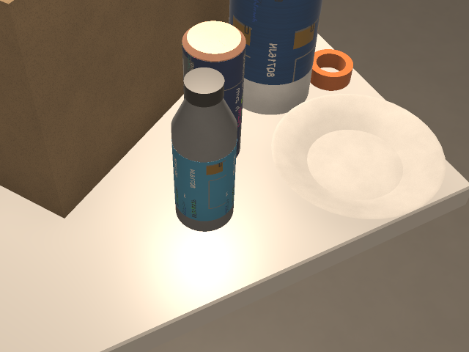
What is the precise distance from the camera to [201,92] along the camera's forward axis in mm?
474

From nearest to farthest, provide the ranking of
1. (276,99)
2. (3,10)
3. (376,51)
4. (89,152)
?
(3,10), (89,152), (276,99), (376,51)

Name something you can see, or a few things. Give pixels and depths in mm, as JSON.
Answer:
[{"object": "bottle", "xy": [204, 152], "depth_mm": 502}]

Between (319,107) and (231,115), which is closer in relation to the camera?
(231,115)

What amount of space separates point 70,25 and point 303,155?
0.842 ft

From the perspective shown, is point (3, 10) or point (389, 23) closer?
point (3, 10)

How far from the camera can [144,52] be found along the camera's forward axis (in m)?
0.590

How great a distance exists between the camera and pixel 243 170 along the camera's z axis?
2.053ft

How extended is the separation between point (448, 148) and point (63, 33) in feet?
4.015

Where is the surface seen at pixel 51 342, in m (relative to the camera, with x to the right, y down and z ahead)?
(-0.139, 0.127, 0.501)

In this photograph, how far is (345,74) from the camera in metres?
0.697

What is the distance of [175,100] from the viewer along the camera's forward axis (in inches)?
26.93

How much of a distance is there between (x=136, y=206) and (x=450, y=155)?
1.097 meters

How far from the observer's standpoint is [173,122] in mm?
511

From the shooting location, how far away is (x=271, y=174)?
623mm

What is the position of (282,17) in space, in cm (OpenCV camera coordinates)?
(4.3, -14.2, 59.1)

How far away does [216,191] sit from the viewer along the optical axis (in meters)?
0.539

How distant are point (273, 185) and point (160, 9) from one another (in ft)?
0.623
